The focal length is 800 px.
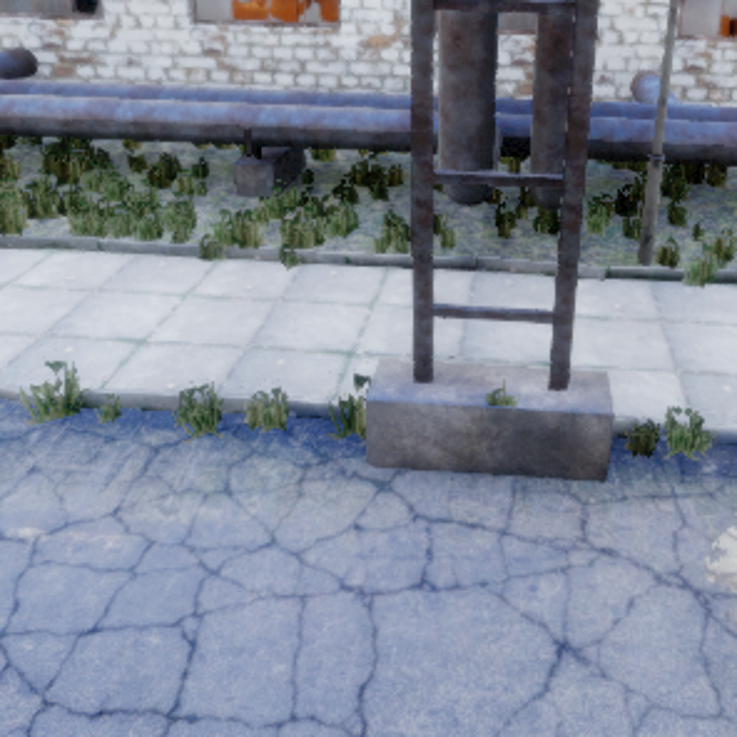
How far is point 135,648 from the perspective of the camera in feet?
16.1

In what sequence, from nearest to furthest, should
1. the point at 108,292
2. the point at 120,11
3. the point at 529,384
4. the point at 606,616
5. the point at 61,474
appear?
the point at 606,616
the point at 529,384
the point at 61,474
the point at 108,292
the point at 120,11

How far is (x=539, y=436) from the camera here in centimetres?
570

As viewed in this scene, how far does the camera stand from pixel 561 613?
4853mm

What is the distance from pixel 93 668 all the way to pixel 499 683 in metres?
2.19

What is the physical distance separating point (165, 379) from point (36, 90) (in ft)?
24.5

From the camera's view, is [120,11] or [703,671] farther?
[120,11]

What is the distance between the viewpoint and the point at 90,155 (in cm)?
1271

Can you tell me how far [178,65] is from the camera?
598 inches

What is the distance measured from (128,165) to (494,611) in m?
10.4

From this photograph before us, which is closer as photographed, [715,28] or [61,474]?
[61,474]

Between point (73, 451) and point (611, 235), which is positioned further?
point (611, 235)

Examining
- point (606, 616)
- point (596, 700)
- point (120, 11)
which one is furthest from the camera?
point (120, 11)

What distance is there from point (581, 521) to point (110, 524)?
3155mm

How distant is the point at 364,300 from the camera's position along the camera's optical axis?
8.53 m

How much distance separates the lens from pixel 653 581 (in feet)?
16.4

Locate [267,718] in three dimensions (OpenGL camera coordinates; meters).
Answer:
(-0.47, -1.73, -4.46)

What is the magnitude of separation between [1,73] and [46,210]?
5628 millimetres

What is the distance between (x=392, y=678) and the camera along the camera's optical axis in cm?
459

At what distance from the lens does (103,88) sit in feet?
40.3

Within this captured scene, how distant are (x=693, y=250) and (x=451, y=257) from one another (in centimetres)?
309

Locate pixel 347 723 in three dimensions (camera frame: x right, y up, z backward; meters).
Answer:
(-0.06, -1.75, -4.40)

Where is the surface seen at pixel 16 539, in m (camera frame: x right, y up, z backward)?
(-2.22, -1.04, -5.74)
